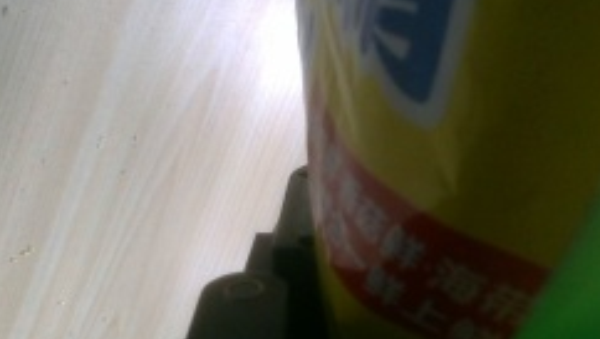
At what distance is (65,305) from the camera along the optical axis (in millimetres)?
259

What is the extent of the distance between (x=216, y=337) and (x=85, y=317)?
0.760ft

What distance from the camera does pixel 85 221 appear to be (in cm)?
24.8

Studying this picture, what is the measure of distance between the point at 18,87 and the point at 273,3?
0.145 meters

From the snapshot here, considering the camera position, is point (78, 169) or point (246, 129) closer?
point (78, 169)

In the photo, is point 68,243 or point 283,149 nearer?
point 68,243

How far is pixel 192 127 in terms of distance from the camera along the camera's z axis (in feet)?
0.928

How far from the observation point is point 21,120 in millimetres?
202

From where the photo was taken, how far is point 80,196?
240 millimetres

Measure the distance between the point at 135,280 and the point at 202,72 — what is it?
0.118 metres

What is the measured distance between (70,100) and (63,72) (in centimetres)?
1.2

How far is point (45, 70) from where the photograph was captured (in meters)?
0.201

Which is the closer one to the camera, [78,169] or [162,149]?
[78,169]

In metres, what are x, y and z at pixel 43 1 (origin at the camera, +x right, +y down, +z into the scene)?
(-0.087, -0.057, 0.189)

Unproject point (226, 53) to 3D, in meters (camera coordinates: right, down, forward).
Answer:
(-0.037, -0.060, 0.281)

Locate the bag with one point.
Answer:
(511, 117)

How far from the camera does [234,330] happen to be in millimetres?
70

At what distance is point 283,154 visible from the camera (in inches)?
14.86
